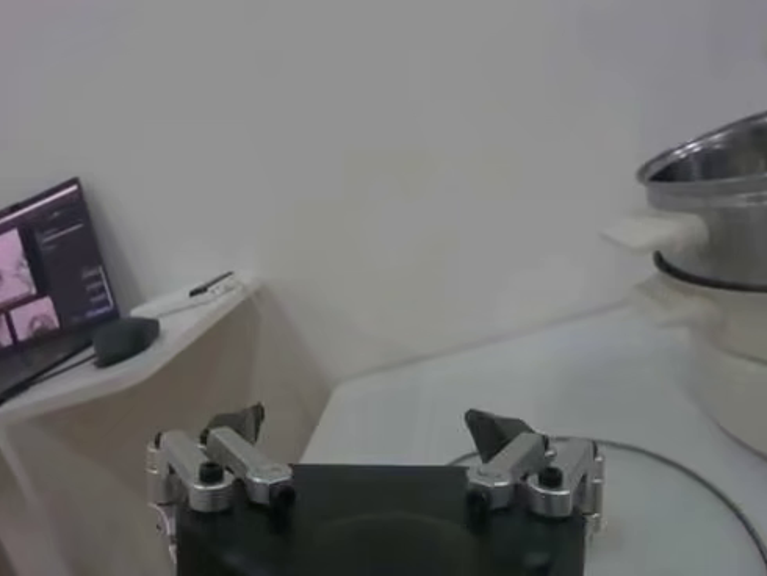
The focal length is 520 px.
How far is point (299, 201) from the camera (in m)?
0.774
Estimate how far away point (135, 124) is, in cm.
80.0
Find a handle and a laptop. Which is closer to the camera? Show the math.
Handle: pixel (651, 232), depth ≈ 36.0 cm
Laptop: pixel (25, 285), depth ≈ 88.8 cm
Depths: 36.0 < 88.8
Closer: handle
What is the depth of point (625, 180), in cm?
67.0
